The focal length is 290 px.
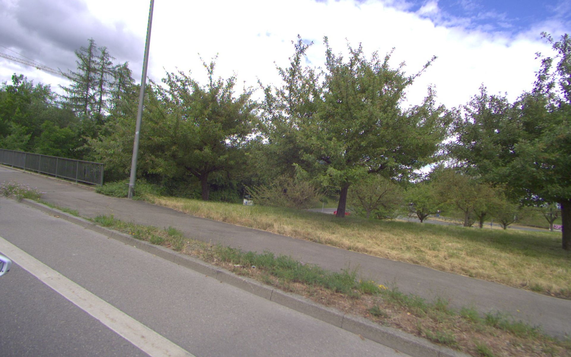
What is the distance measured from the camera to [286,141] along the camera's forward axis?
967 centimetres

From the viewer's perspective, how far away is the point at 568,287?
5.92m

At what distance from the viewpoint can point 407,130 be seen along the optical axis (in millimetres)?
9361

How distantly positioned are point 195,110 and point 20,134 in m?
26.6

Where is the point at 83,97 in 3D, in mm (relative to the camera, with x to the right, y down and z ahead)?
(-24357, -10315, 35168)

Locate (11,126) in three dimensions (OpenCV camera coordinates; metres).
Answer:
(-25.15, -5.29, 26.81)

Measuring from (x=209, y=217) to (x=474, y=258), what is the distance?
7.61 m

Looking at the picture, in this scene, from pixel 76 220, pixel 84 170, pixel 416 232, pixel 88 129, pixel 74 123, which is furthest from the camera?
pixel 74 123

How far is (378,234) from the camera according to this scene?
923 cm

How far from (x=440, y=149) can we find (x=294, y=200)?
15903 mm

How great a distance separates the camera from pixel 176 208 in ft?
33.1

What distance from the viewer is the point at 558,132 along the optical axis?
295 inches

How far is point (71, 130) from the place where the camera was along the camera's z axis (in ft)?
104

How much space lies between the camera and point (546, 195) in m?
8.15

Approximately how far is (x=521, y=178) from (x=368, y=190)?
58.7 feet

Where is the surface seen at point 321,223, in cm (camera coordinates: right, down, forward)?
(121, 123, 1016)

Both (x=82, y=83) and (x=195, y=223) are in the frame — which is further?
(x=82, y=83)

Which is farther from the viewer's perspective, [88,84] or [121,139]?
[88,84]

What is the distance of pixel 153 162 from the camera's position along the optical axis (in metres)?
13.6

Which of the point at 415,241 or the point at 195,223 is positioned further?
the point at 415,241

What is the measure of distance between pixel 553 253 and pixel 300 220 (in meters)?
7.85

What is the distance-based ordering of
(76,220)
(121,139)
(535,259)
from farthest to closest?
(121,139), (535,259), (76,220)

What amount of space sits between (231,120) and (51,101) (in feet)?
126
